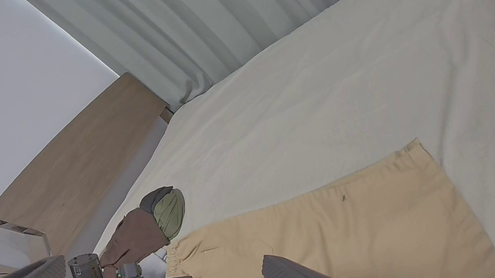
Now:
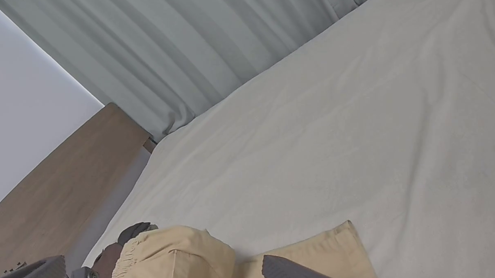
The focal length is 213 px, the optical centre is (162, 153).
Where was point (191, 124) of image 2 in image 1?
[209, 92]
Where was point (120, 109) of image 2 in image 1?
[136, 79]
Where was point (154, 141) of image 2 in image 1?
[171, 111]
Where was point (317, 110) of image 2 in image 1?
[343, 70]
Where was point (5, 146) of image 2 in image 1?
[22, 119]
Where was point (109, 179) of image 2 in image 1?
[128, 149]
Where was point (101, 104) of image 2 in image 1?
[116, 75]
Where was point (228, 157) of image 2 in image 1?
[252, 119]
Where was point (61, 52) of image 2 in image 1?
[73, 23]
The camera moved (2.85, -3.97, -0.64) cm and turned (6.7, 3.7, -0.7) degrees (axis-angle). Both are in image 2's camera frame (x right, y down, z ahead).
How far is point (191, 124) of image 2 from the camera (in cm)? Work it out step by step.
Same point in image 1: (209, 92)
Lens distortion: small
Without the rotation = (209, 92) rotated by (-6.7, -3.7, 0.7) degrees = (194, 119)
Shift in y = 119 - 124 = -5 px, too small to triangulate
Depth ≈ 129.6 cm
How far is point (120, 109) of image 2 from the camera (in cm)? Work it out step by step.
Same point in image 1: (136, 79)
Lens distortion: small
Without the rotation = (136, 79) rotated by (-6.7, -3.7, 0.7) degrees = (124, 105)
Shift in x = 124 - 120 = 4 px, too small to triangulate
Depth ≈ 153.9 cm
